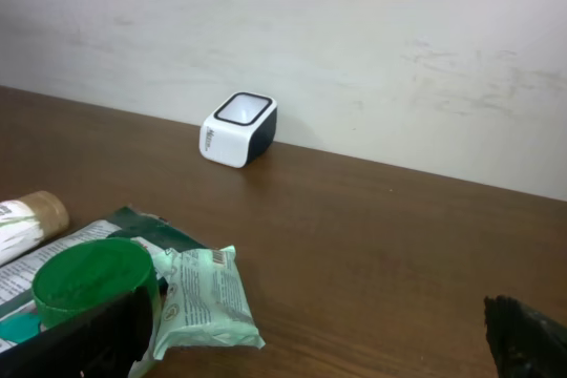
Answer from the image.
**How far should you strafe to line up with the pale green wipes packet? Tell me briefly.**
Approximately 77 millimetres to the left.

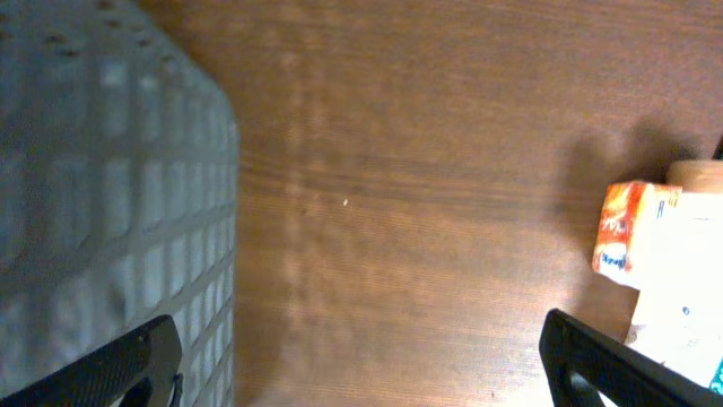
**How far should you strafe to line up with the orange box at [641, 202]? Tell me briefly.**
Approximately 204 millimetres to the right.

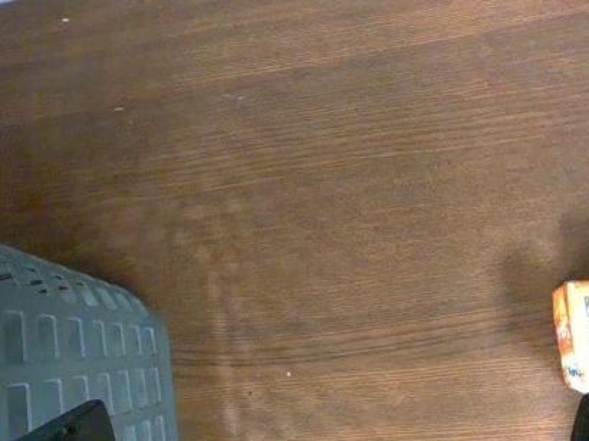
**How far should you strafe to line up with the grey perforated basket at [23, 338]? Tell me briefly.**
Approximately 156 millimetres to the left.

